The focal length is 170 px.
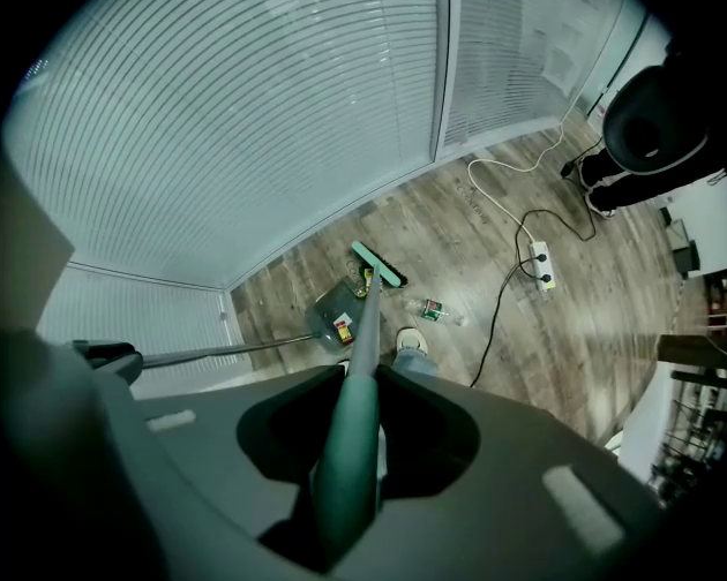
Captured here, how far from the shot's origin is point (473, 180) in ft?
2.091

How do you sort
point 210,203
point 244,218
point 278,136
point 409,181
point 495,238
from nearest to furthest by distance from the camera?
point 278,136
point 210,203
point 244,218
point 495,238
point 409,181

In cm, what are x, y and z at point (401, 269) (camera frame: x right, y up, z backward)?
(14.6, 8.3, -66.9)

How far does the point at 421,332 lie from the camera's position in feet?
2.060

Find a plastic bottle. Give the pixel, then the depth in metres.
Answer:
[433,308], 0.572 metres

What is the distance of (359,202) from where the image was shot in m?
0.716

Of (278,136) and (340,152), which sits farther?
(340,152)

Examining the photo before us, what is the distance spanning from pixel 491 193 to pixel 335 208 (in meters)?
0.704

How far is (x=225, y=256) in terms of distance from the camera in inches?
24.90

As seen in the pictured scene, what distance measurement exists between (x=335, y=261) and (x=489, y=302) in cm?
64.3

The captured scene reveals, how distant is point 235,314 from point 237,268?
260mm

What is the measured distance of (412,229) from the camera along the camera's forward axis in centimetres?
67.5

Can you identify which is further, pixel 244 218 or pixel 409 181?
pixel 409 181

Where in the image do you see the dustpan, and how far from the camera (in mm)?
(337, 315), 700 mm

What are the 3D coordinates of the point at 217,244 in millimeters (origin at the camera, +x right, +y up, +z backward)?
(-567, 174, -550)

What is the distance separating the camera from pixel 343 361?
66.7 centimetres

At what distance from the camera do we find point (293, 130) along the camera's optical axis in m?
0.338

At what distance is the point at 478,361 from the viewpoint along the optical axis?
1.868 ft

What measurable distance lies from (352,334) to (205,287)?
0.768 m
